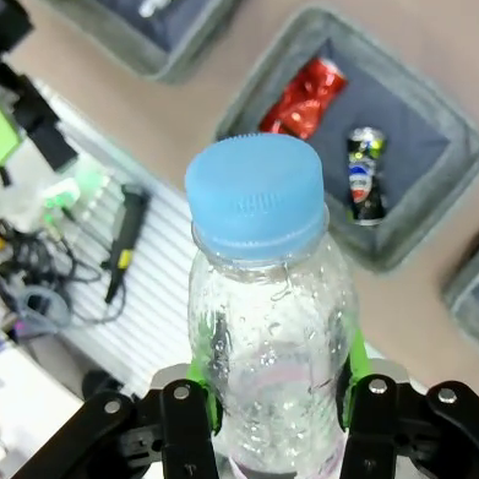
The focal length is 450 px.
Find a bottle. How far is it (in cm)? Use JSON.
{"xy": [273, 298], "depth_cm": 10.3}
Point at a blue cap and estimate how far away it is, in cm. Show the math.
Position in the image: (254, 186)
Edges: (191, 204), (322, 190)
Size in pixels = √((322 - 191)² + (204 - 190)²) = 132 px
Physical size ≈ 2.9 cm
Distance from the camera = focal length · physical size / size in pixels = 450 · 2.9 / 132 = 9.9 cm
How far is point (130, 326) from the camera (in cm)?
92.6
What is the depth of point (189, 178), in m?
0.098
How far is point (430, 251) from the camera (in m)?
0.586
